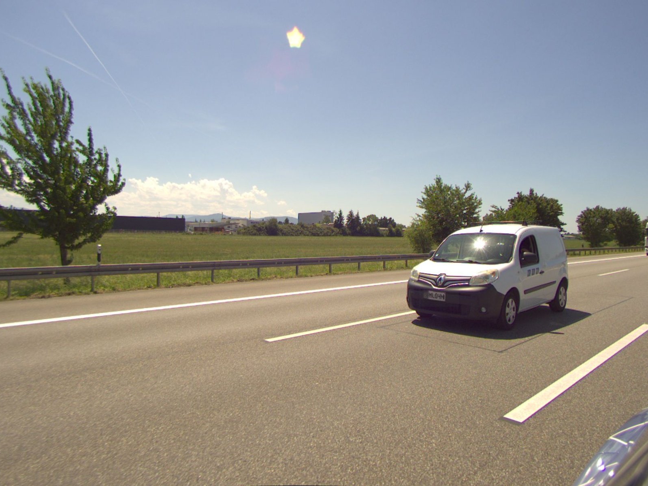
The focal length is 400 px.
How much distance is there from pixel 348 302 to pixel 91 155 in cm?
1312

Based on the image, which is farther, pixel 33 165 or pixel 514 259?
pixel 33 165

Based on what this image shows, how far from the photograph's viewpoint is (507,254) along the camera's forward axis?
8427mm

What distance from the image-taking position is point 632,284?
13843 mm

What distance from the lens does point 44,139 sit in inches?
579

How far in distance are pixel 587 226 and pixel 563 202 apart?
23939 millimetres

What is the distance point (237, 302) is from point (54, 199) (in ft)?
33.5

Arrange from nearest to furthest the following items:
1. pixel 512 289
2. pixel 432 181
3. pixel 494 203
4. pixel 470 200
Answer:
pixel 512 289 → pixel 470 200 → pixel 432 181 → pixel 494 203

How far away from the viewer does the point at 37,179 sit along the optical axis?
47.7ft

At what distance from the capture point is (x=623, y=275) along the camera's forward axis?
17.4 metres

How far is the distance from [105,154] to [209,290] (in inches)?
362

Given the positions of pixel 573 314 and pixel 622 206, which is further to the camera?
pixel 622 206

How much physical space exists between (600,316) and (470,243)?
2.70 meters

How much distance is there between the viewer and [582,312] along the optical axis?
8436 millimetres

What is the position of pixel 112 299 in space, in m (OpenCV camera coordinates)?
(-5.29, 1.35, 9.77)

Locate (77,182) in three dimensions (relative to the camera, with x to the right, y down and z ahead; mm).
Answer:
(-9841, -2298, 15445)

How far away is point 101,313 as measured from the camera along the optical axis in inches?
324

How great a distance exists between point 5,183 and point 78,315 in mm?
9669

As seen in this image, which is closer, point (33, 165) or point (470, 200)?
point (33, 165)

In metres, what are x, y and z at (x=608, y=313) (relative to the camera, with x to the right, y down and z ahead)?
(5.73, 1.36, 8.48)

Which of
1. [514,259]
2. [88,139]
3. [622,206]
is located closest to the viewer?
[514,259]

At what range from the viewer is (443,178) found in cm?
3661

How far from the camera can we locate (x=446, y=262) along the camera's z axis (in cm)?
773
